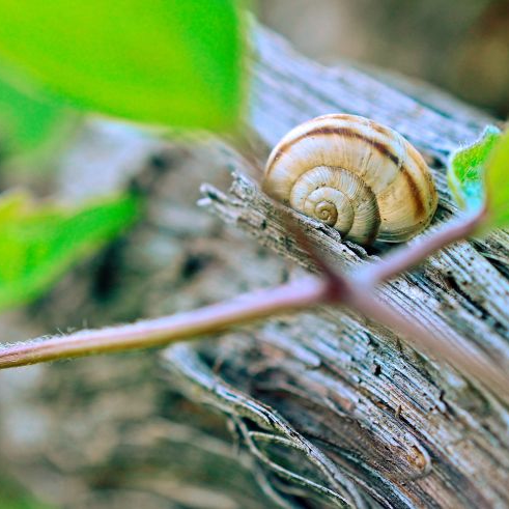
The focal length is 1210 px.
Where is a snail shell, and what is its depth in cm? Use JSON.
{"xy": [352, 178], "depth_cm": 11.8}
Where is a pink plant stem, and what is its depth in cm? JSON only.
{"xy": [89, 343], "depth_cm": 10.5}
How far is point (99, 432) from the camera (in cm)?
16.6
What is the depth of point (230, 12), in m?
0.090
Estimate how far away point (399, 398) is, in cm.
11.6
